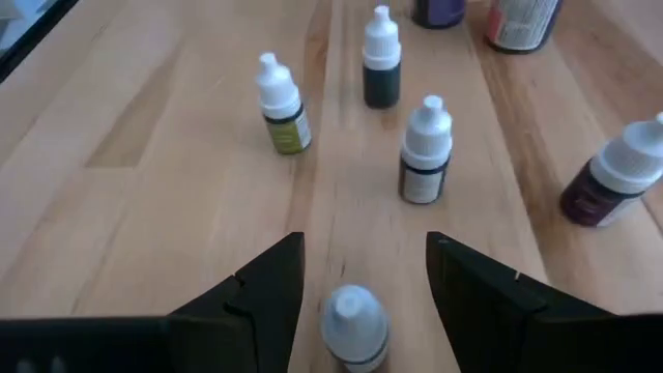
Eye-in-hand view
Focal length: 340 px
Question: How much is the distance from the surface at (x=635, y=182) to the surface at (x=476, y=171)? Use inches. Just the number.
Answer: 2.2

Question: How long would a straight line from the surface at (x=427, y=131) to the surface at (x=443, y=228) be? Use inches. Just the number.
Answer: 1.7

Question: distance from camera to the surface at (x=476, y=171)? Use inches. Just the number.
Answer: 5.8

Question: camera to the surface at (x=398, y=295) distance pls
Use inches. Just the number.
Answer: 4.8

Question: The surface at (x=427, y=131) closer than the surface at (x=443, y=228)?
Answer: Yes.

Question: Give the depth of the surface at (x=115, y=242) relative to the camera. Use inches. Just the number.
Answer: 5.7

